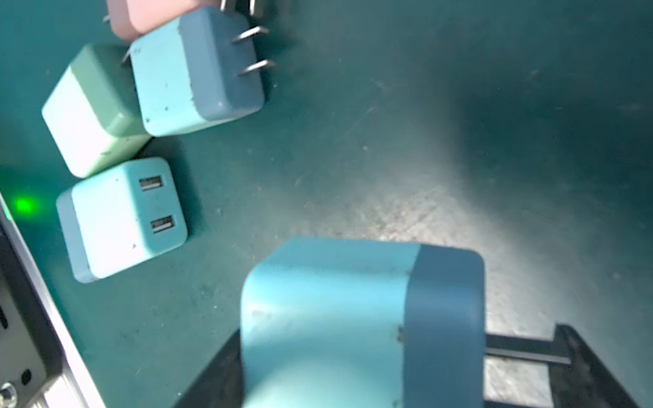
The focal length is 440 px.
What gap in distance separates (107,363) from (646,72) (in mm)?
278

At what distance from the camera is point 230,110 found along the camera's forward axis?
172mm

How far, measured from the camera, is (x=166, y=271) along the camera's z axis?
0.233m

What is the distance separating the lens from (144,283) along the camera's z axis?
24.1 centimetres

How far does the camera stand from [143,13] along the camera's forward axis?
0.180 m

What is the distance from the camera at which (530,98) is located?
0.454 feet

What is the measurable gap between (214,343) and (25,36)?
0.628ft

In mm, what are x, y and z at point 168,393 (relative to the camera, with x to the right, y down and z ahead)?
(-74, 81, 244)

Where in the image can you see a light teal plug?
(356, 371)

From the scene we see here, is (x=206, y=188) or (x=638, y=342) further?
(x=206, y=188)

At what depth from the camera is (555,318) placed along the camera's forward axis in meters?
0.149

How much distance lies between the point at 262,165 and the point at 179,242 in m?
0.051

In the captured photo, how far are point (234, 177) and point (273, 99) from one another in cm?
3.9

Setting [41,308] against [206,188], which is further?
[41,308]

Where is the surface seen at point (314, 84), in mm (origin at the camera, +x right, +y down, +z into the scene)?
(-4, -47, 177)

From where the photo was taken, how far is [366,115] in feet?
0.553

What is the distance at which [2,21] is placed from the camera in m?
0.266

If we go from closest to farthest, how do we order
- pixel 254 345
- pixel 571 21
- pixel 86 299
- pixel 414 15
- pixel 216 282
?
pixel 254 345, pixel 571 21, pixel 414 15, pixel 216 282, pixel 86 299
